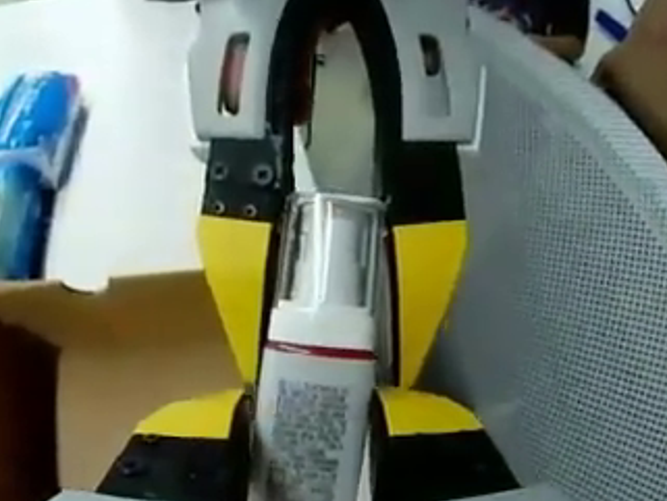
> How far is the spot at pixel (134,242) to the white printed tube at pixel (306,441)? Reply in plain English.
The real-world distance between the spot at pixel (134,242) and the white printed tube at pixel (306,441) is approximately 0.283 meters.
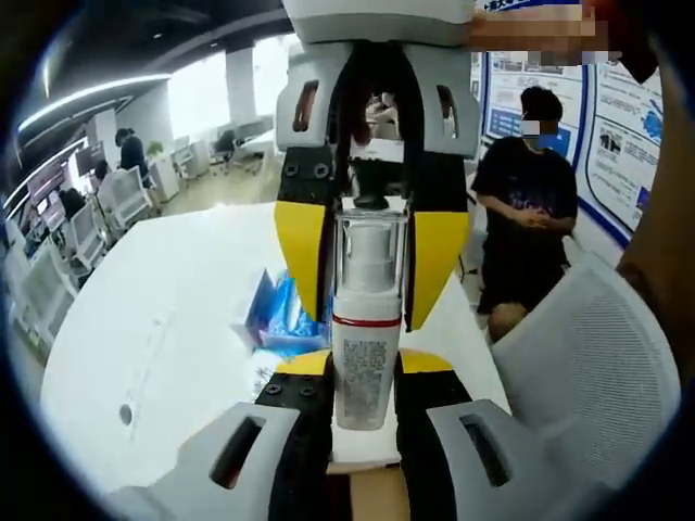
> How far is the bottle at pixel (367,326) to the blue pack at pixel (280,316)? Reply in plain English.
The real-world distance between the bottle at pixel (367,326) and the blue pack at pixel (280,316) is approximately 0.234 meters.
